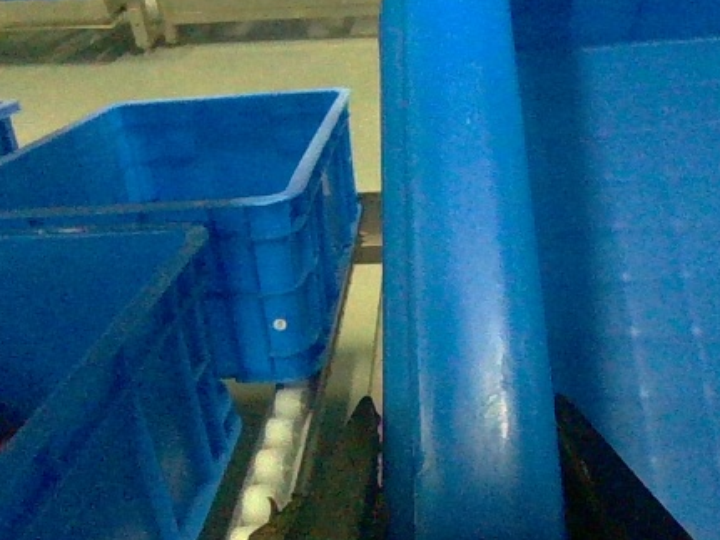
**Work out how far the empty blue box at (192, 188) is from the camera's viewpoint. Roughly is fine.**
Close to 94 cm.

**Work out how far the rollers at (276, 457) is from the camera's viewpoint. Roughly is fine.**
Close to 50 cm.

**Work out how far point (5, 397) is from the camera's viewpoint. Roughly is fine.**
Close to 54 cm.

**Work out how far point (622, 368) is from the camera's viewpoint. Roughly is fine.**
Close to 23 cm.

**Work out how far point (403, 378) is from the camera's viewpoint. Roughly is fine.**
Close to 8 cm.

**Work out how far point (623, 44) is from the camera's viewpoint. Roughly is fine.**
Close to 28 cm.

